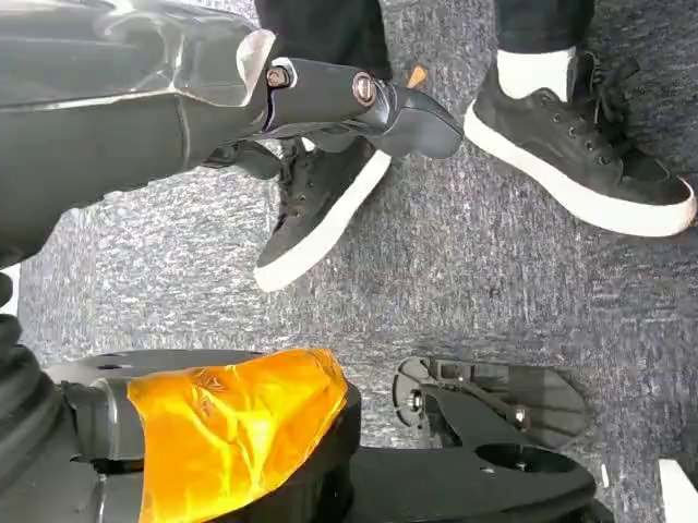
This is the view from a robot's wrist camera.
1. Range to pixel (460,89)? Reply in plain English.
It's roughly 77.0 cm from the lens.
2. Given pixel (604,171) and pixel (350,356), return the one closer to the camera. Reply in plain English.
That would be pixel (604,171).
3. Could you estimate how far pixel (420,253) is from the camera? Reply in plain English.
It's 73.5 cm away.
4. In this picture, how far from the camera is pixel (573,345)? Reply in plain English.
It's roughly 63.4 cm from the lens.
